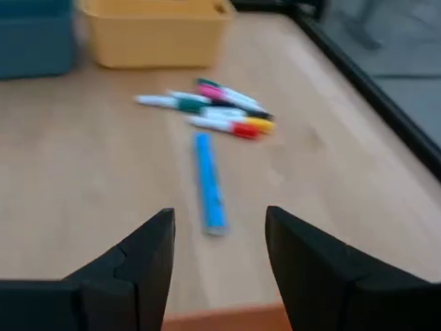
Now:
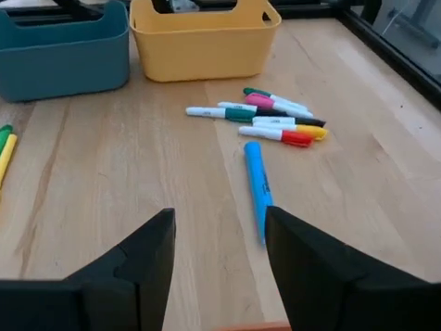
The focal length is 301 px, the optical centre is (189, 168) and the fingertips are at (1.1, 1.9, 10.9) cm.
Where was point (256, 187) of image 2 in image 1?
[205, 179]
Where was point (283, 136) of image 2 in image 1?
[232, 128]
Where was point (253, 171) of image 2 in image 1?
[203, 162]
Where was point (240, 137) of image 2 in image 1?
[190, 128]
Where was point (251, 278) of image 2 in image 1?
[197, 266]
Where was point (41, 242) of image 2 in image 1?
out of view
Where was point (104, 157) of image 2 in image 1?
[48, 146]
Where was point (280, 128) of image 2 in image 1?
[230, 120]
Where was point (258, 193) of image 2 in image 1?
[207, 184]
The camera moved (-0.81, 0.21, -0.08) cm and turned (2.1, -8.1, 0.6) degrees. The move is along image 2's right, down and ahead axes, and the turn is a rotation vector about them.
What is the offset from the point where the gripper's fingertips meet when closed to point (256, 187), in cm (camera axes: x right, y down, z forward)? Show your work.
Same point in image 1: (205, 179)
Lens distortion: small
With the camera's turn undone = (205, 179) rotated by (-2.1, 8.1, -0.6) degrees = (249, 190)
Parallax in x = 249 - 256 = -7 px, too small to triangulate
Depth ~ 29.0 cm
Right of the camera = (x - centre x) * depth / focal length = (256 - 189) * 29.0 / 301 = 6.5 cm
Down from the camera = (y - centre y) * depth / focal length = (187 - 168) * 29.0 / 301 = 1.8 cm
Offset = (right, down, depth) - fingertips = (6.5, 1.8, 29.0) - (1.1, 1.9, 10.9) = (5.4, -0.1, 18.1) cm
Between the fingers? no
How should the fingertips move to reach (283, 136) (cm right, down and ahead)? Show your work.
Same point in image 1: (232, 128)
Lens distortion: small
With the camera's turn undone = (232, 128) rotated by (-2.1, 8.1, -0.6) degrees = (276, 137)
Parallax in x = 276 - 283 = -7 px, too small to triangulate
Depth ~ 34.5 cm
Right of the camera = (x - centre x) * depth / focal length = (283 - 189) * 34.5 / 301 = 10.8 cm
Down from the camera = (y - centre y) * depth / focal length = (136 - 168) * 34.5 / 301 = -3.7 cm
Offset = (right, down, depth) - fingertips = (10.8, -3.7, 34.5) - (1.1, 1.9, 10.9) = (9.7, -5.6, 23.6) cm
Between the fingers? no
